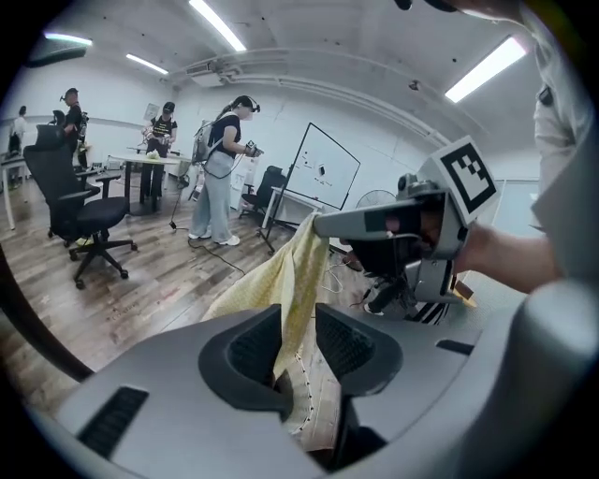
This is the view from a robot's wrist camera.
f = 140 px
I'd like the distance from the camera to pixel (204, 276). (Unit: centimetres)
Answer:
106.6 centimetres
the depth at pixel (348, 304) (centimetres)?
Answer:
146.1 centimetres
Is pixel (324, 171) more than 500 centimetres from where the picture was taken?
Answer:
no
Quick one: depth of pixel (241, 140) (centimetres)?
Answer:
268.1 centimetres
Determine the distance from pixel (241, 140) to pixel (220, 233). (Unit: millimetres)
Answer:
2459 millimetres
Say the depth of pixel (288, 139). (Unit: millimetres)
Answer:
2533 millimetres
